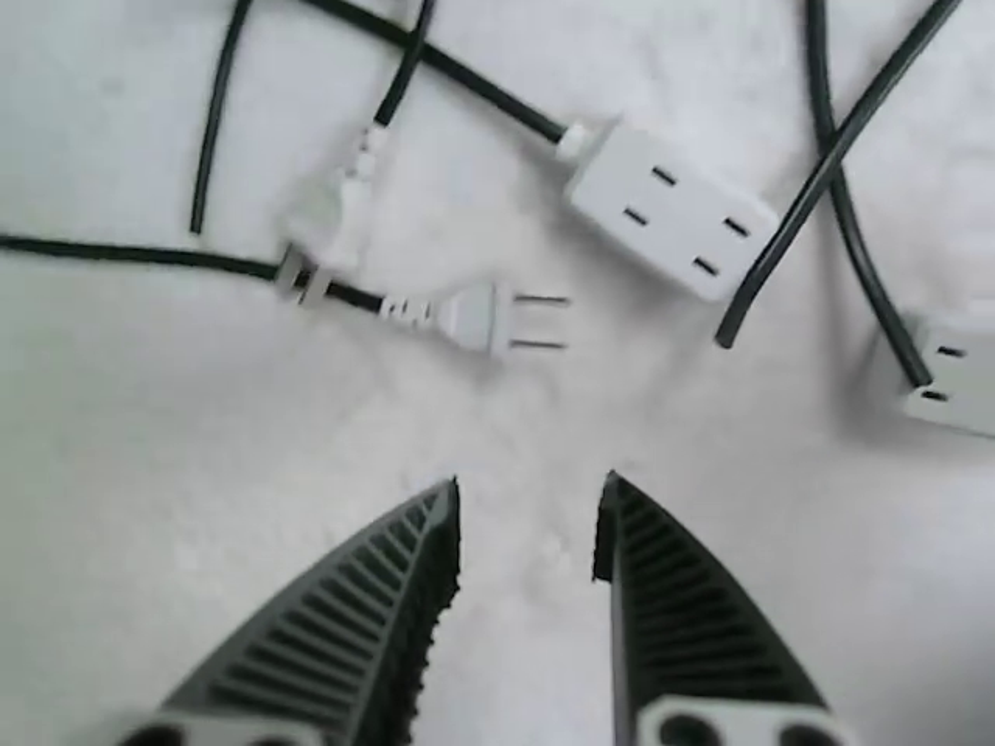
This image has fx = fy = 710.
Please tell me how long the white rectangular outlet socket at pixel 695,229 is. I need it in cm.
4.7
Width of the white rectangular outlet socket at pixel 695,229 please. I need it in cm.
2.5
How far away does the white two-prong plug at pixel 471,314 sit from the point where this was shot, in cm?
18.0
